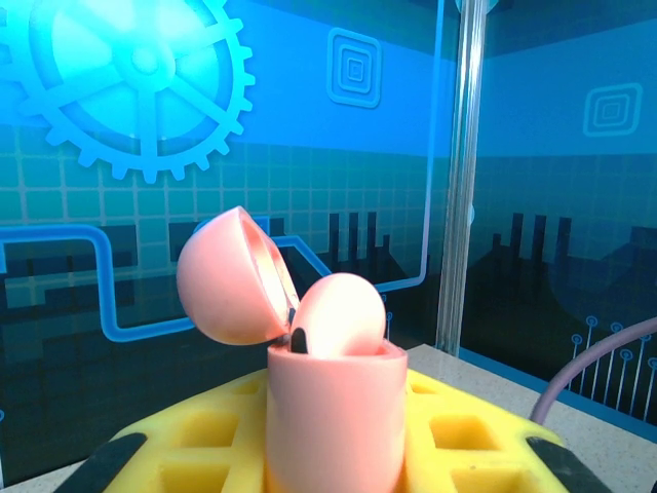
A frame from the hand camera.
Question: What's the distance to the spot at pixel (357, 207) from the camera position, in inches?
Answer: 28.0 inches

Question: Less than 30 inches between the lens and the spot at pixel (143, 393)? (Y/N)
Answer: Y

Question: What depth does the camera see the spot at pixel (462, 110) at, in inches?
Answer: 31.8 inches

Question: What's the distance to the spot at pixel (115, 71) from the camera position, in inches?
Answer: 18.3 inches

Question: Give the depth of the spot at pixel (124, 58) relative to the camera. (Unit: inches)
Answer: 18.4 inches

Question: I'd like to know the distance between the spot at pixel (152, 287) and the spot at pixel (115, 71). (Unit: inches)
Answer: 10.5 inches

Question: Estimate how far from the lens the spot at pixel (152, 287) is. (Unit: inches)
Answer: 20.5 inches

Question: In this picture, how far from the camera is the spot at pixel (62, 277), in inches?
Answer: 18.1 inches

